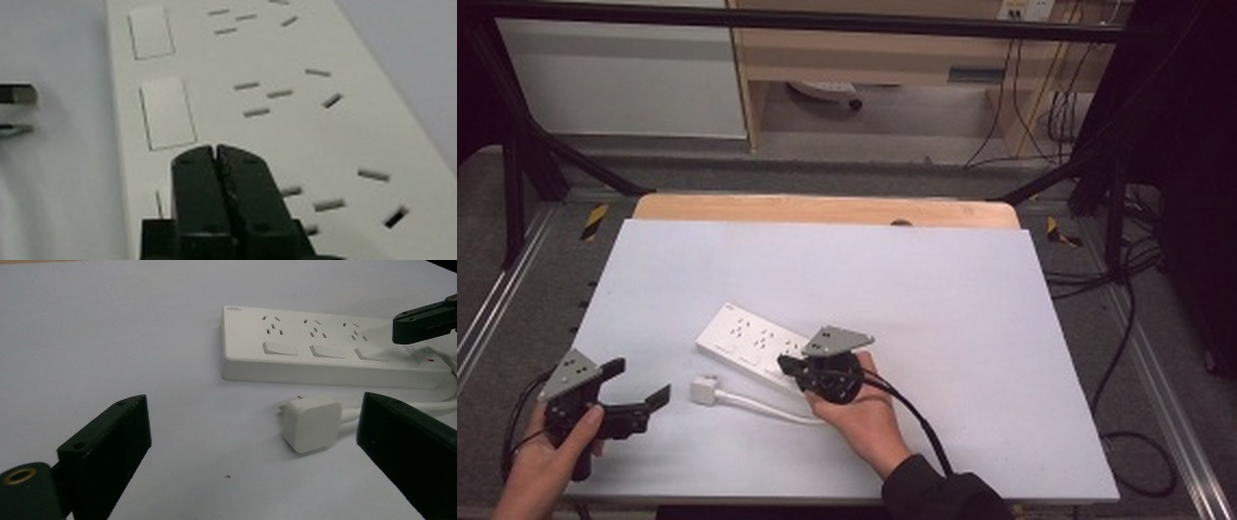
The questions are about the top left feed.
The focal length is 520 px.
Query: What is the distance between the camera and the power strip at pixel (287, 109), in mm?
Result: Maybe 159 millimetres.
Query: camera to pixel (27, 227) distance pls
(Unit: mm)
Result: About 159 millimetres.
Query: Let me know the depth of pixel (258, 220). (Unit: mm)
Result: Depth: 76 millimetres.
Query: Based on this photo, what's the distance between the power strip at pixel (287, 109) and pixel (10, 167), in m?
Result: Roughly 0.098 metres.
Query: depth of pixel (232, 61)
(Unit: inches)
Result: The depth is 6.9 inches.
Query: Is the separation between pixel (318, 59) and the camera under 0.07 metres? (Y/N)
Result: N.
